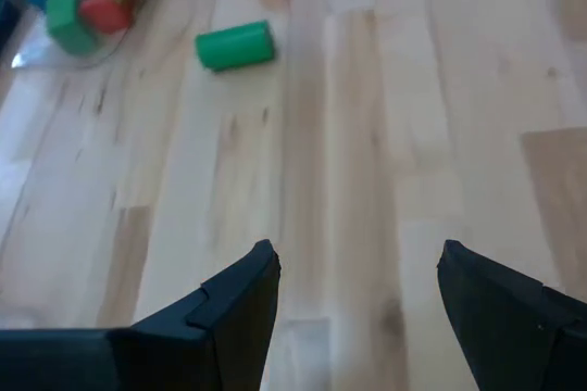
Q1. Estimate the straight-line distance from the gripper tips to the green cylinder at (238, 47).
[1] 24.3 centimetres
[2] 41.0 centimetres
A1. 1

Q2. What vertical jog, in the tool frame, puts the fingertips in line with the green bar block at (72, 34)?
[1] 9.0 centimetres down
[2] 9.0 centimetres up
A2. 2

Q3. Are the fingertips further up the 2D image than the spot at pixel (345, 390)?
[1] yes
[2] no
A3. 1

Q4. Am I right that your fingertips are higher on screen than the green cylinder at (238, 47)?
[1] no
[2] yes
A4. 1

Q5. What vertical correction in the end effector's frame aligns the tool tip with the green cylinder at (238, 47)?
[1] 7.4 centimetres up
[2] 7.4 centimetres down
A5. 1

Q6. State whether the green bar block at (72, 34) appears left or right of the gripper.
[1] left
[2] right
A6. 1

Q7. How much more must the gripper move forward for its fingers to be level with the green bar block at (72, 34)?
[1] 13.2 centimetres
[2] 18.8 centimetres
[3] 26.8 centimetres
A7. 3

